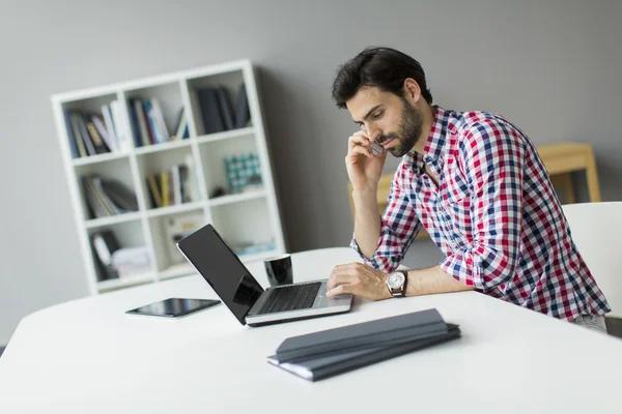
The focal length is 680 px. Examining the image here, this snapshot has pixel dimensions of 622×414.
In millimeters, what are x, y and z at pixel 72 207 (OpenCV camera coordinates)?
(-1428, 3, 4066)

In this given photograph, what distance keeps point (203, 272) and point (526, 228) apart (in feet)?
2.47

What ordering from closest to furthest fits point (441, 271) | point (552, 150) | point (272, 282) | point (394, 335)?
point (394, 335)
point (441, 271)
point (272, 282)
point (552, 150)

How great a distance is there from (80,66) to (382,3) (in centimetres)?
179

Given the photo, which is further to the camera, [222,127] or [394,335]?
[222,127]

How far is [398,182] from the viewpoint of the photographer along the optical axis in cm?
192

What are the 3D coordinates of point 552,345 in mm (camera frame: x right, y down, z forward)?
(364, 209, 1026)

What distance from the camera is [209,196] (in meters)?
3.77

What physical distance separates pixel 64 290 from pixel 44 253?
26cm

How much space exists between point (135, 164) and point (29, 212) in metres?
0.86

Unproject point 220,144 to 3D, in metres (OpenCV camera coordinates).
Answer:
(-0.52, -0.36, 3.92)

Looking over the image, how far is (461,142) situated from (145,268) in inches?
103

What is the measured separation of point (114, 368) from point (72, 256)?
9.87 ft

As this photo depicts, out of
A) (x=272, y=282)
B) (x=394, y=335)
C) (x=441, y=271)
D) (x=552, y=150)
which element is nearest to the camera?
(x=394, y=335)

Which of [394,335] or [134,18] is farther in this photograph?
[134,18]

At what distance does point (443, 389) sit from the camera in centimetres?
93

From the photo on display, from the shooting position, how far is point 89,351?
1.49m

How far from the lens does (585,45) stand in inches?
154

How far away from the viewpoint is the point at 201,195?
375cm

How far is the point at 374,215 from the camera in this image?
75.3 inches

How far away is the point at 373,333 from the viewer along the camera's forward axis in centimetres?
108

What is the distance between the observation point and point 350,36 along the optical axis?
12.9ft

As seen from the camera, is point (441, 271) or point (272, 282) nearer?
point (441, 271)
